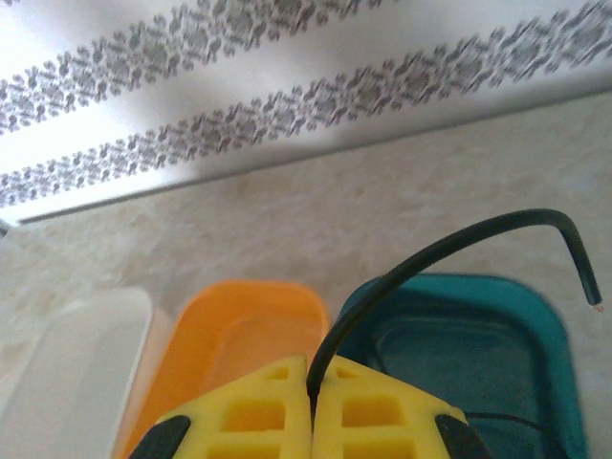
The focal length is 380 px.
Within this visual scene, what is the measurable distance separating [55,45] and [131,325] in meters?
0.36

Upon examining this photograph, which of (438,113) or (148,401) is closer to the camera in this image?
(148,401)

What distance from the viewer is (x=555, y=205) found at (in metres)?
0.38

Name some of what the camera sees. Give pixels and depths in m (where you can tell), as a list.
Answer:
- single thin black cable [459, 239]
- teal plastic tray [459, 335]: 0.333 m

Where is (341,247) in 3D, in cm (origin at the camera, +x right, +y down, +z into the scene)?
(4.2, 1.6, 44.1)

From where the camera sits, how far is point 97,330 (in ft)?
1.58

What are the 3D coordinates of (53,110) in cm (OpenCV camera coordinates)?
(-37.2, -18.1, 54.6)

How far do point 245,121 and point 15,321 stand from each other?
0.47m

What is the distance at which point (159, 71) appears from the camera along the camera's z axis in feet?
1.58

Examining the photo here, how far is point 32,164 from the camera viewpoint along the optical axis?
64.1 centimetres

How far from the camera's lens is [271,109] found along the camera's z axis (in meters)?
0.51

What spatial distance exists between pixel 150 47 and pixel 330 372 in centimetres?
49.7

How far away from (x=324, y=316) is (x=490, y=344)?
14.3 cm

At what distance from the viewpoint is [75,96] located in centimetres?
52.3

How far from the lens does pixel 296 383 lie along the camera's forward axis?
0.245 ft

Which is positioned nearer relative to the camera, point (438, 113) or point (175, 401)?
point (175, 401)

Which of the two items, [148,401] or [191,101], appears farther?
[191,101]

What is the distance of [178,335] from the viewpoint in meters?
0.37
